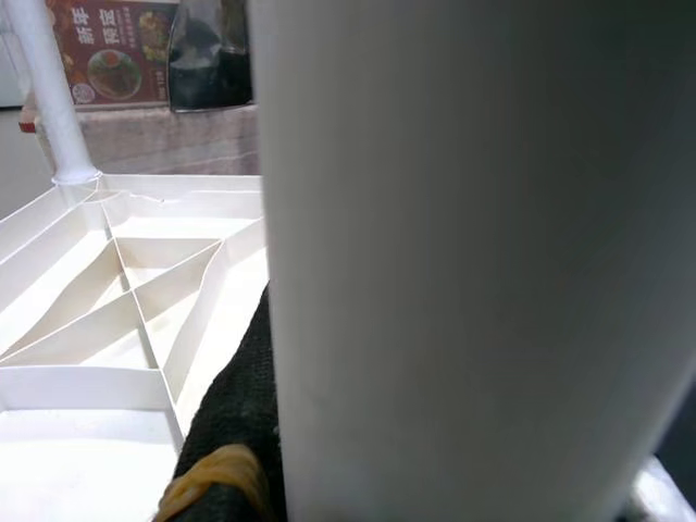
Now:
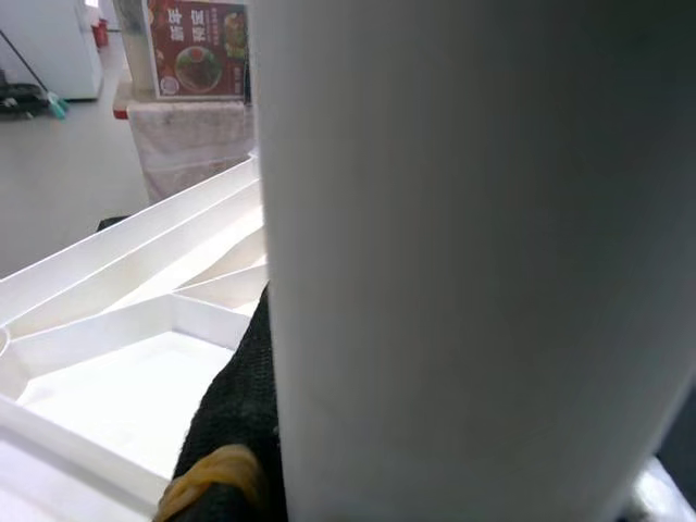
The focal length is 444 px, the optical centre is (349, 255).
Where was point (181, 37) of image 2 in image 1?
[90, 40]
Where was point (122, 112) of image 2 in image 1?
[29, 124]
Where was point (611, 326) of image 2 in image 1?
out of view
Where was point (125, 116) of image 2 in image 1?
[33, 129]
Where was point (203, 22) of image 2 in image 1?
[115, 22]
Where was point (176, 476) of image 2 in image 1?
on the gripper
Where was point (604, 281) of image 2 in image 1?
out of view
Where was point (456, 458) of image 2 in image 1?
out of view
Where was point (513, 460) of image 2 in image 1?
out of view
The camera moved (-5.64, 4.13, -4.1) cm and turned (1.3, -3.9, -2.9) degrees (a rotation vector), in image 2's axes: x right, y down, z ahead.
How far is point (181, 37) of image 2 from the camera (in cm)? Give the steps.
In image 1: (90, 40)
Lens distortion: small
Without the rotation = (90, 40) rotated by (-1.3, 3.9, 2.9) degrees = (142, 48)
Shift in x = 142 - 181 = -39 px
Pixels from centre = 142 - 349 = -207 px
Depth = (focal length * move right - pixels from centre * move ahead) / shift = (444 * (-5.64) - (-207) * (-4.1)) / (-39) = (-2504.16 - 848.7) / (-39) = -3352.86 / (-39) = 86.0 cm
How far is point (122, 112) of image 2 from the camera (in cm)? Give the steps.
In image 1: (29, 124)
Lens distortion: small
Without the rotation = (29, 124) rotated by (-1.3, 3.9, 2.9) degrees = (81, 126)
Shift in x = 81 - 122 = -41 px
Pixels from centre = 81 - 349 = -268 px
Depth = (focal length * move right - pixels from centre * move ahead) / shift = (444 * (-5.64) - (-268) * (-4.1)) / (-41) = (-2504.16 - 1098.8) / (-41) = -3602.96 / (-41) = 87.9 cm
